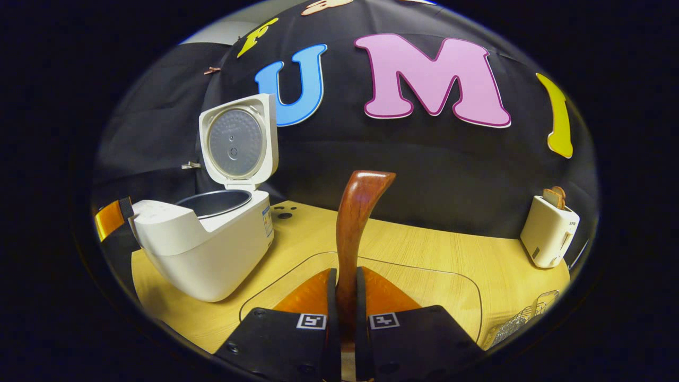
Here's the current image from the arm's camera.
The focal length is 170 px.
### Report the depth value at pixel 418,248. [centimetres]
Its depth is about 37.9 cm.

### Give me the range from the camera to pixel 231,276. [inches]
The camera is 7.6 in from pixel 231,276.

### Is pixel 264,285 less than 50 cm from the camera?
yep

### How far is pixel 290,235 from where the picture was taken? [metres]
Its depth is about 0.450 m.

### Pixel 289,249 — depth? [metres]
About 0.380 m from the camera.

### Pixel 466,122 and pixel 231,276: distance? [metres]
They're about 0.571 m apart.

